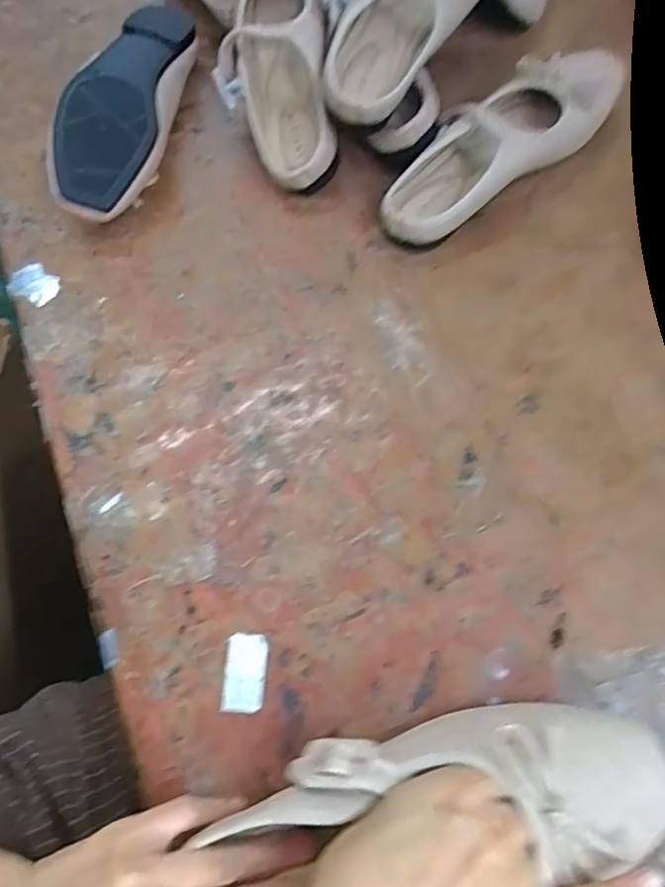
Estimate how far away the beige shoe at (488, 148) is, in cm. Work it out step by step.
Edges: (385, 231), (615, 54)
Real span parallel to the image plane ~ 23.1 cm
Span in pixels = sqrt((615 - 385)**2 + (231 - 54)**2) = 290 px
Focal length ~ 590 px
Depth = focal length * real span / span in pixels = 590 * 23.1 / 290 = 47.0 cm
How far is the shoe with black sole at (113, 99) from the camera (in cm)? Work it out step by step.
Edges: (153, 3), (81, 216)
Real span parallel to the image plane ~ 19.1 cm
Span in pixels = sqrt((153 - 81)**2 + (216 - 3)**2) = 225 px
Depth = focal length * real span / span in pixels = 590 * 19.1 / 225 = 50.1 cm
